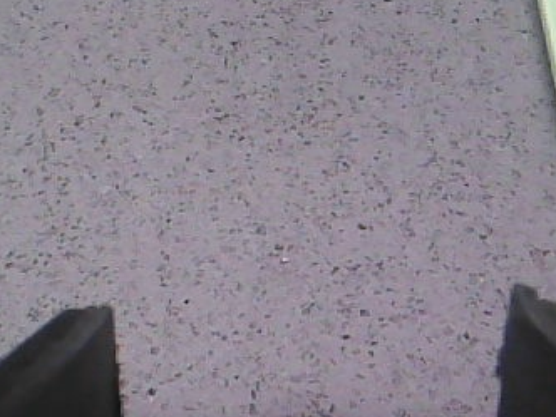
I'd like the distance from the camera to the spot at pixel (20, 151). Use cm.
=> 30.8 cm
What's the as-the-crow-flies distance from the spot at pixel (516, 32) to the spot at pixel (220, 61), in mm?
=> 129 mm
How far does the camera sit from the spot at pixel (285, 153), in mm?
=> 312 mm
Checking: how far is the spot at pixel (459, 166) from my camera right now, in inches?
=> 12.3 in
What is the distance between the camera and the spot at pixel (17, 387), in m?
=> 0.090 m
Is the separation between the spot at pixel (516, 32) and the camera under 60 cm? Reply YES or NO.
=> YES
